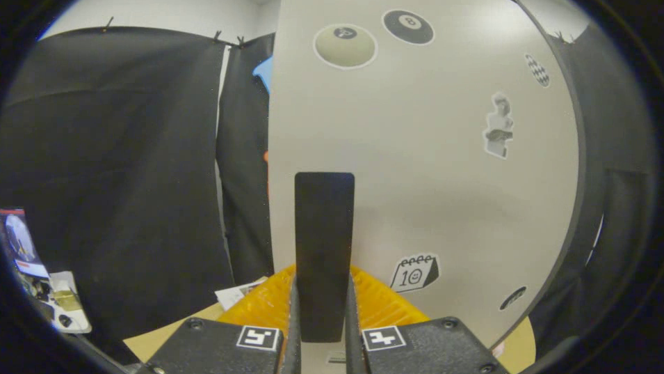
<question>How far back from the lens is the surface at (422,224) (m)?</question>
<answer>about 0.156m</answer>
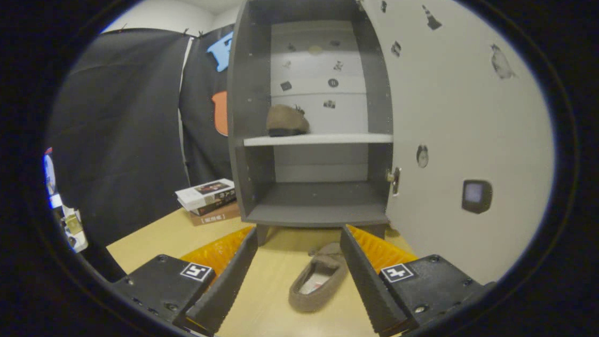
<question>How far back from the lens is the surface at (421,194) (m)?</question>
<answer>about 0.210m</answer>
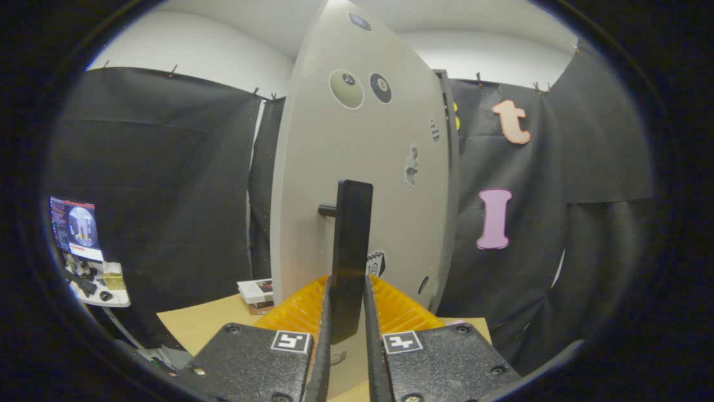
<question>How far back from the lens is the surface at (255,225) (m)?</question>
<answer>about 1.145m</answer>
